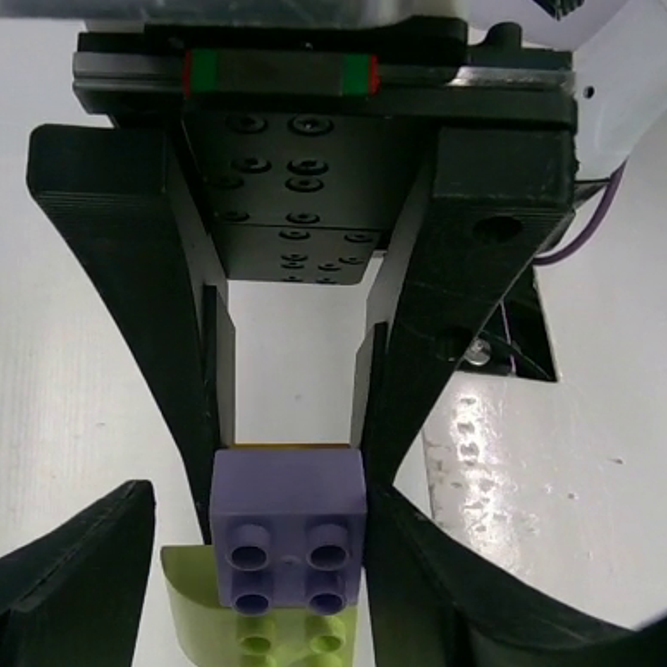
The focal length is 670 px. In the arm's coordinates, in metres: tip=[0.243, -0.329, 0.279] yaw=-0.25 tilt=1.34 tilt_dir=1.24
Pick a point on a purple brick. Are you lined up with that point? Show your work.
Purple brick: at (287, 507)
Spot straight below the gripper: (254, 495)
Gap right in the image ~ 0.002 m
Gap up in the image ~ -0.008 m
Image right, in the arm's axes = (cos(yaw), sin(yaw)) = (cos(-0.25), sin(-0.25)) = (0.969, -0.247)
Image up, in the arm's axes = (-sin(yaw), cos(yaw)) = (0.247, 0.969)
Move = gap right * image right + gap up * image up = 0.002 * (0.969, -0.247) + (-0.008) * (0.247, 0.969) = (0.000, -0.008) m
Target = tip + move = (0.243, -0.329) + (0.000, -0.008) = (0.243, -0.337) m
Distance to move = sqrt(0.000**2 + (-0.008)**2) = 0.008 m
Lined up (within 0.02 m)? 0.008 < 0.02, so yes
